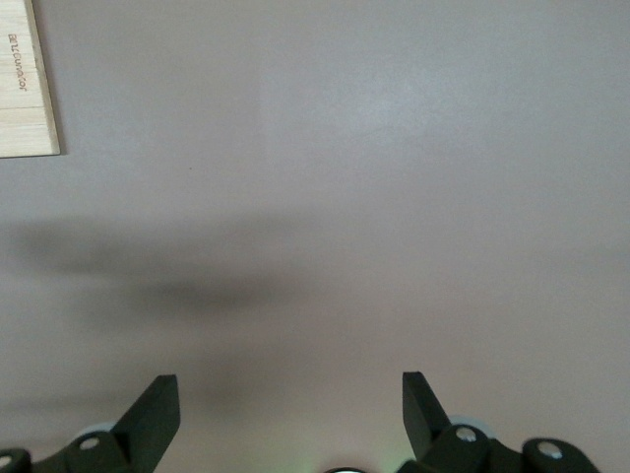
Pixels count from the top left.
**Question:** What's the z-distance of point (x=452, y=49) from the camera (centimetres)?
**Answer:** 50.3cm.

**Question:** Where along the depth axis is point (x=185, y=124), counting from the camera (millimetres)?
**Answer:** 531mm.

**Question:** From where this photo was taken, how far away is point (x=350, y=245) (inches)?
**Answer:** 22.2in.

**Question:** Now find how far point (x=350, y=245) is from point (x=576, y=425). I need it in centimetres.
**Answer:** 48.4cm.

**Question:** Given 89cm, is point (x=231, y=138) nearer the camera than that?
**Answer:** Yes.

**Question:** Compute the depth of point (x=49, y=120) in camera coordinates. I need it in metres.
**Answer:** 0.520m.

